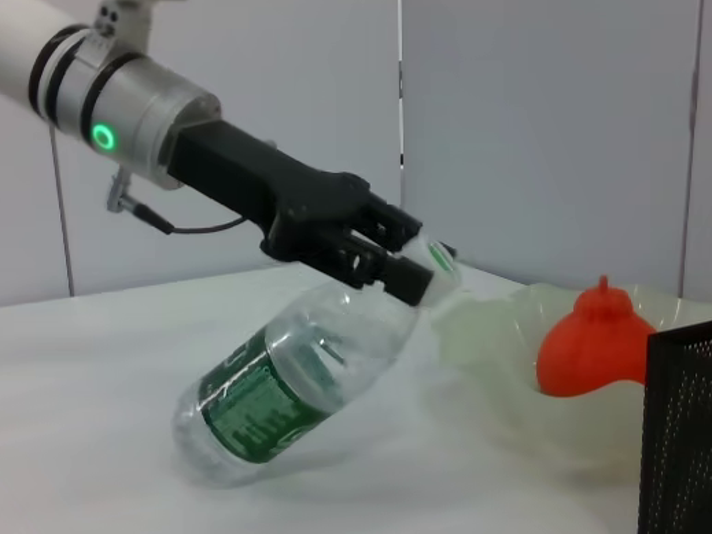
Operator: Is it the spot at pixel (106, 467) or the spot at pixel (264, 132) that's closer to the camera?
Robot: The spot at pixel (106, 467)
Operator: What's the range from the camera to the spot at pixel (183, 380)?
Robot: 626 millimetres
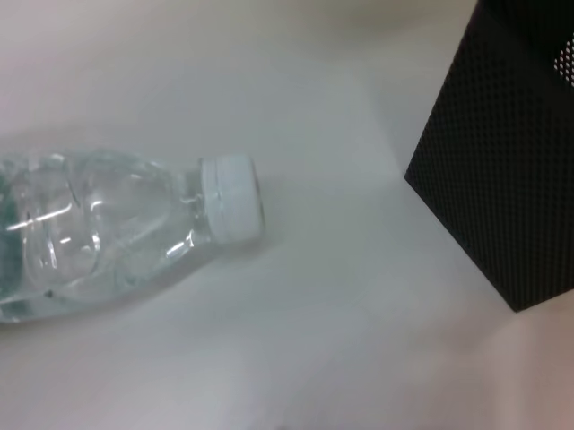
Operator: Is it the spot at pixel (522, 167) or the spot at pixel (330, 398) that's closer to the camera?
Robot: The spot at pixel (522, 167)
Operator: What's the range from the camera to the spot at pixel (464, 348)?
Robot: 210 millimetres
